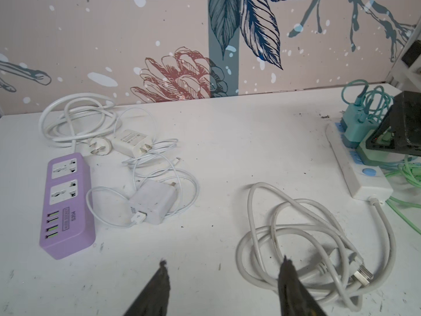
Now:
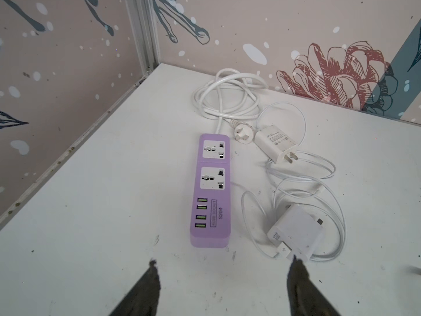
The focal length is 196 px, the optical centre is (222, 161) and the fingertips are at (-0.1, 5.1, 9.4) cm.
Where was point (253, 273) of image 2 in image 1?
[122, 251]
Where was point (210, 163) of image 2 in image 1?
[60, 180]
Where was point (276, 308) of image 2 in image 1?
[145, 266]
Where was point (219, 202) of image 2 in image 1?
[71, 208]
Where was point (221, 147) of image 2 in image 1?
[72, 164]
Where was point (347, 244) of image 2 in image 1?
[201, 192]
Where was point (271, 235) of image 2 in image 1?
[130, 211]
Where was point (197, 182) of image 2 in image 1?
[46, 201]
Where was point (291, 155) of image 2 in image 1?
[147, 146]
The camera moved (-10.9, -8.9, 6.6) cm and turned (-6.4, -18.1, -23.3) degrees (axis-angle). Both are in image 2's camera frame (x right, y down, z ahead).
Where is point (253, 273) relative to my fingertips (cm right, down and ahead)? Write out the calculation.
Same point in image 1: (122, 251)
Lens distortion: small
Corrected for the turn = (122, 251) rotated by (6.4, 18.1, 23.3) degrees = (173, 189)
Parallax in y = 189 - 273 = -84 px
Pixels from centre = 189 - 161 = 28 px
Depth = (focal length * move down - pixels from centre * move ahead) / parallax = (196 * (-8.9) - 28 * 6.6) / (-84) = (-1744.4 - 184.8) / (-84) = -1929.2 / (-84) = 23.0 cm
Right of the camera ≈ 3.7 cm
Down from the camera ≈ 12.3 cm
Offset = (right, down, depth) - fingertips = (3.7, 12.3, 23.0) - (-0.1, 5.1, 9.4) = (3.8, 7.2, 13.6) cm
Between the fingers? no
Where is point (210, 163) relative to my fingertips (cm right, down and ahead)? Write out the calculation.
Same point in image 1: (60, 180)
Lens distortion: small
Corrected for the turn = (60, 180) rotated by (6.4, 18.1, 23.3) degrees = (151, 113)
Parallax in x = 151 - 210 = -59 px
Pixels from centre = 151 - 222 = -71 px
Depth = (focal length * move right - pixels from centre * move ahead) / parallax = (196 * (-10.9) - (-71) * 6.6) / (-59) = (-2136.4 - (-468.6)) / (-59) = -1667.8 / (-59) = 28.3 cm
Right of the camera = (x - centre x) * depth / focal length = (210 - 222) * 28.3 / 196 = -1.7 cm
Down from the camera = (y - centre y) * depth / focal length = (163 - 161) * 28.3 / 196 = 0.3 cm
Offset = (right, down, depth) - fingertips = (-1.7, 0.3, 28.3) - (-0.1, 5.1, 9.4) = (-1.6, -4.8, 18.9) cm
Between the fingers? no
